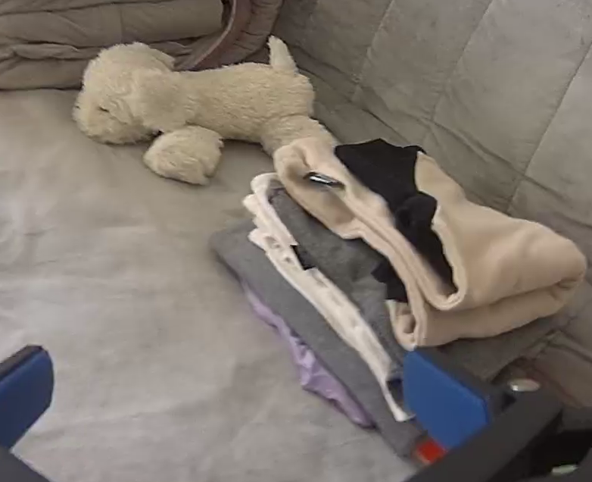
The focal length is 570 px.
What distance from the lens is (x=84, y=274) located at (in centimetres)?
44.7

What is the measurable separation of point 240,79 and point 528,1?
0.36m

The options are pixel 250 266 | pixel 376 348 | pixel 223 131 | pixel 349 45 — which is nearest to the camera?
pixel 376 348

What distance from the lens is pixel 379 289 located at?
0.40 meters

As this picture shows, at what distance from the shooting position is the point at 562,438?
0.09 metres

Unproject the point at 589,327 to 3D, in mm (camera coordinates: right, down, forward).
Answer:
(287, 84, 493)

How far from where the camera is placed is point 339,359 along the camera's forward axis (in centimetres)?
42.8

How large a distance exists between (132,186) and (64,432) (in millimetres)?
301

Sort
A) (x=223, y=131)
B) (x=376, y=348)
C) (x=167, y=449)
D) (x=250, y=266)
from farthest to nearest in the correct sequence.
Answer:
(x=223, y=131), (x=250, y=266), (x=376, y=348), (x=167, y=449)

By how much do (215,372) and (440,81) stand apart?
1.468ft

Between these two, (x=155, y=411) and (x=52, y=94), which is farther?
(x=52, y=94)

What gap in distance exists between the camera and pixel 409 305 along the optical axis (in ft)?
1.22

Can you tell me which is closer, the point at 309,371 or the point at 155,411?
the point at 155,411

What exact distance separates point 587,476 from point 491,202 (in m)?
0.57

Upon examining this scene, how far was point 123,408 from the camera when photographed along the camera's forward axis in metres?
0.36

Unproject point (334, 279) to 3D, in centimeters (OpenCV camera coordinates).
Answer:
(2.9, 2.9, 42.4)

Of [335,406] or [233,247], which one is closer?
[335,406]

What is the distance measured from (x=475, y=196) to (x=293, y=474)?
0.39 metres

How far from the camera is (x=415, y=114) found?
0.69 meters

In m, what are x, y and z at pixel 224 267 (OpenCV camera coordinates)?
(-0.065, 0.025, 0.516)

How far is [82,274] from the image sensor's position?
1.465 feet

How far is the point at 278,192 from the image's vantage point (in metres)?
0.47

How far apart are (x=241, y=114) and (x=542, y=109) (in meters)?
0.34
